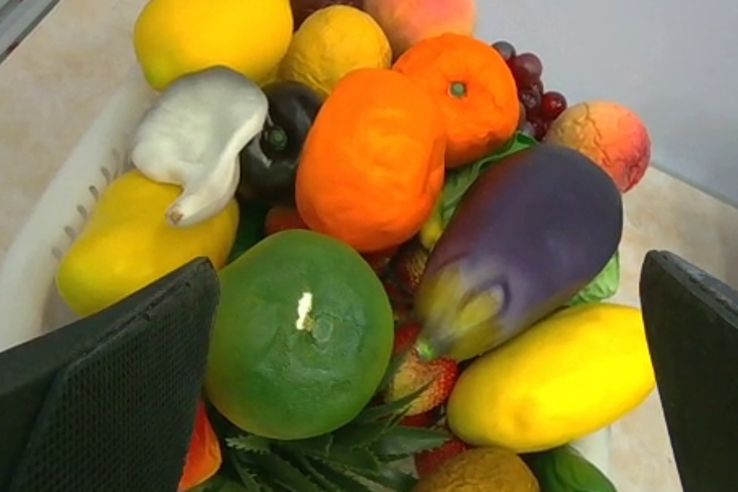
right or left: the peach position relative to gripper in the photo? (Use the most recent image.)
Right

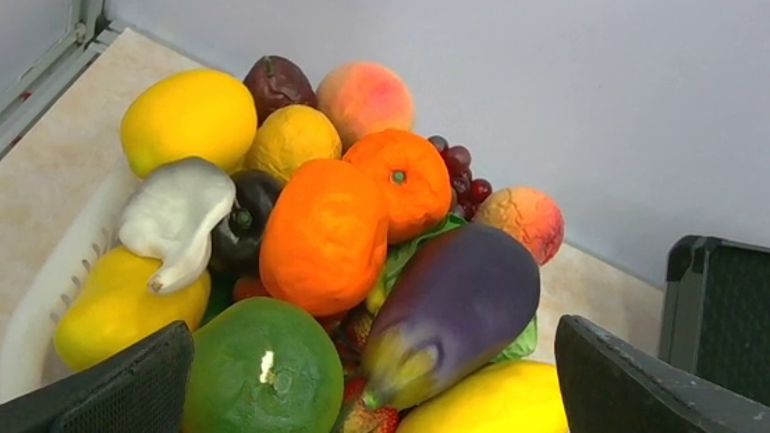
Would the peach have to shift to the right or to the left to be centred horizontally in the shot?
Left

